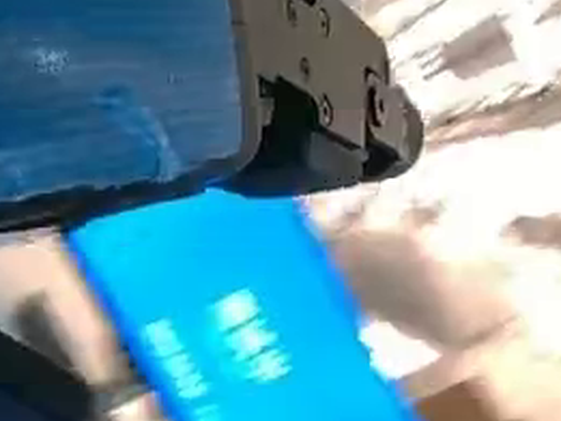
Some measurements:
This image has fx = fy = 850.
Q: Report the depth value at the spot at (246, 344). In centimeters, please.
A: 130cm
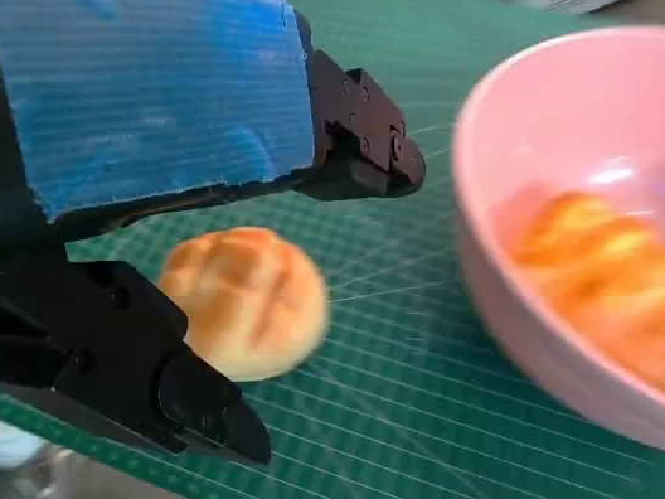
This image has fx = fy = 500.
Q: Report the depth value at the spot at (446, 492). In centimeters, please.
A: 20cm
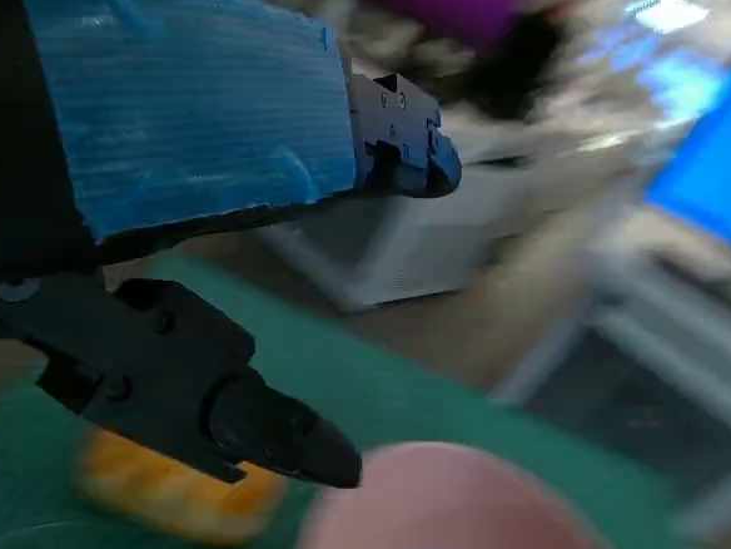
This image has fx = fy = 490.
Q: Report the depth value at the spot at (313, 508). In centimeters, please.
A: 34cm
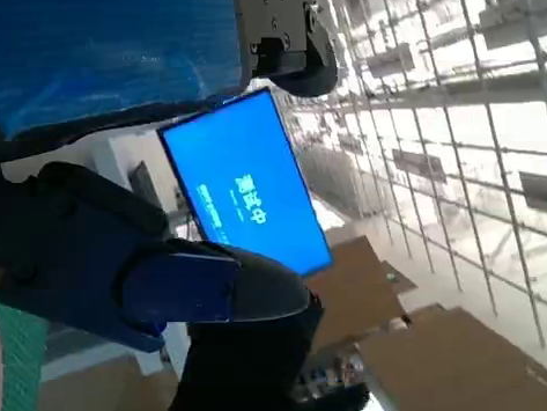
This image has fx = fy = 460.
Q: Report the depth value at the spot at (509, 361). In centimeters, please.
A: 303cm
